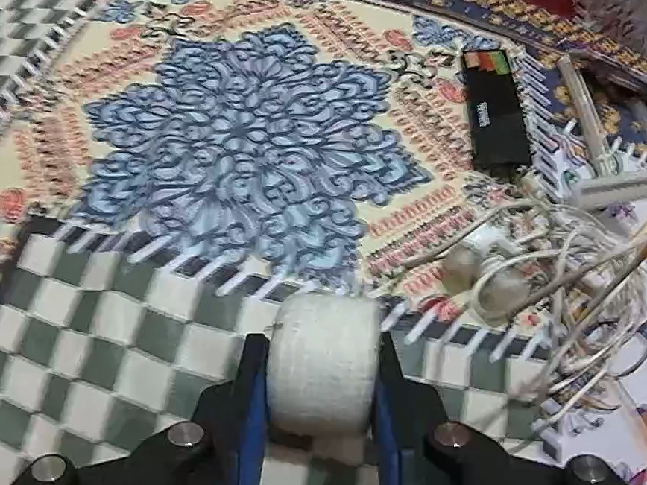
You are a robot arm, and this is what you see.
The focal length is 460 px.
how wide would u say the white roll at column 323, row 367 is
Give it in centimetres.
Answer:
approx. 2.6 centimetres
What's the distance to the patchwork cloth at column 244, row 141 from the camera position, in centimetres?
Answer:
approx. 17.0 centimetres
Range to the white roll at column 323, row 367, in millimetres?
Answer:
approx. 105 millimetres
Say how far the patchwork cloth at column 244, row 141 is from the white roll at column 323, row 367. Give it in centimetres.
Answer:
approx. 9.8 centimetres
